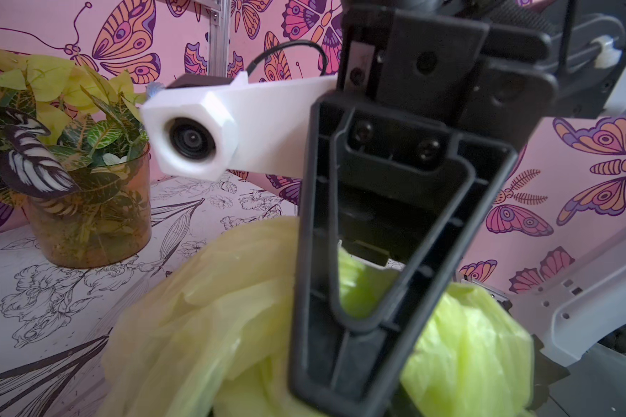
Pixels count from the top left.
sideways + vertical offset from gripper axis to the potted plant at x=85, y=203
Left 31.8 centimetres; down 5.3 centimetres
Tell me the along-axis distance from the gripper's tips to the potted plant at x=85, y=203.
23.2 centimetres
